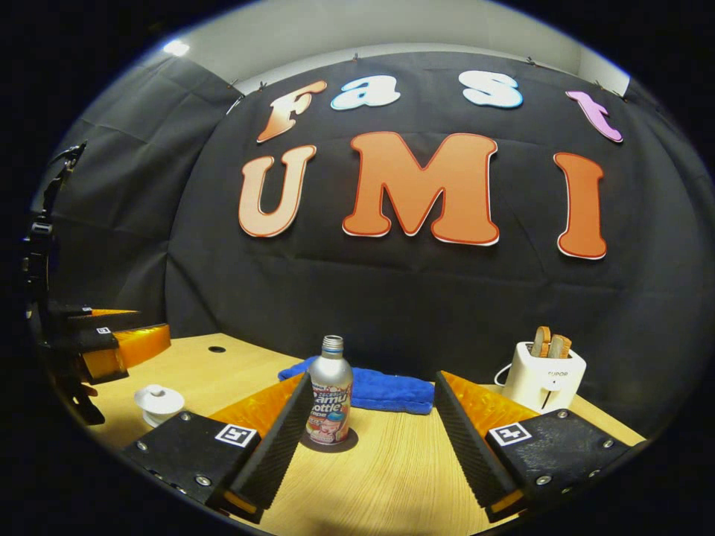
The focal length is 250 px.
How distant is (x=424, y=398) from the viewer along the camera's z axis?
38.0cm

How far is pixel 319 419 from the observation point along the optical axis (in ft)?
0.783

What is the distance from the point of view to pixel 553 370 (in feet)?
0.733

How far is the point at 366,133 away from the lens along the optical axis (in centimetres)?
53.3

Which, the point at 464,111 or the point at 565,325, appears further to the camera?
the point at 464,111

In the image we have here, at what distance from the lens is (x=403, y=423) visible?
1.066 ft

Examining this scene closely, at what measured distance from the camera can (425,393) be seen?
39.4 centimetres

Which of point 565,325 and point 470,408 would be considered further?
point 565,325

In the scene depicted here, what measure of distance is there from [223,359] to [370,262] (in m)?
0.457

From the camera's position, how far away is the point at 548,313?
369mm

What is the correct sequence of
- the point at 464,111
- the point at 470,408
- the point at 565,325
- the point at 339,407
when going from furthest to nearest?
the point at 464,111
the point at 565,325
the point at 339,407
the point at 470,408

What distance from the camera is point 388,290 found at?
503 mm

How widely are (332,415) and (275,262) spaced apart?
18.11 inches

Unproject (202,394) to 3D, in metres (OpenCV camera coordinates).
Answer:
(-0.290, 0.257, 0.312)

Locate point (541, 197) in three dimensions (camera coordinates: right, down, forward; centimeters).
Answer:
(38.0, -17.3, 37.3)

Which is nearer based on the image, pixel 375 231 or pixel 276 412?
pixel 276 412

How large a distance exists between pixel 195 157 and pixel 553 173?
50.52 inches

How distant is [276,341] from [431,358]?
0.413 metres

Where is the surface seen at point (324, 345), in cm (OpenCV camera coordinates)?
(-3.9, 10.2, 26.4)

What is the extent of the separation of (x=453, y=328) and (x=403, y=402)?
202 millimetres

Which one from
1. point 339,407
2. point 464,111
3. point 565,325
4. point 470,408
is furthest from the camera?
point 464,111

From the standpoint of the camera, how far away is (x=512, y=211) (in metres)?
0.399

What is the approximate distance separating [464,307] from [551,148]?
49.4 cm
